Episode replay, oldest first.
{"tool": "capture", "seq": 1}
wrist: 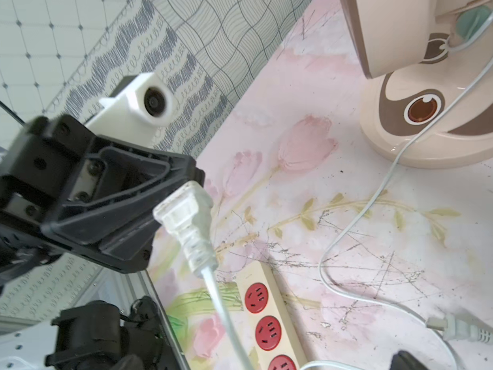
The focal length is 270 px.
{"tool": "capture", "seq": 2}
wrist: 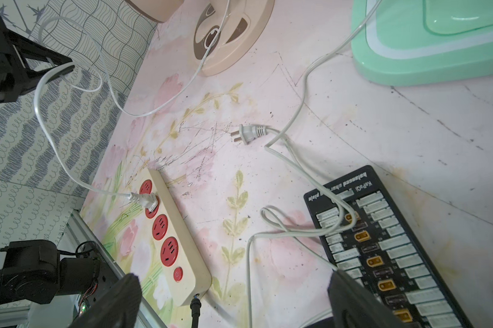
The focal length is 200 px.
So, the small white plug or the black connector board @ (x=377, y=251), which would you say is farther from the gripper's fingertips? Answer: The small white plug
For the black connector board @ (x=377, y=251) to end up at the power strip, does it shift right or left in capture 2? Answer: Left
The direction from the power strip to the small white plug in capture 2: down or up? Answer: Up
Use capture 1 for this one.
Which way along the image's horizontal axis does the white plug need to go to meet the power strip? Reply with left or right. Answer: Left
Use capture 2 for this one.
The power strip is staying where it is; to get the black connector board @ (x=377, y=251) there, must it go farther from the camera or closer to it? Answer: Farther
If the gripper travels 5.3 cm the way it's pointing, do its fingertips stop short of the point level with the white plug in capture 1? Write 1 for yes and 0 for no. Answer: 1
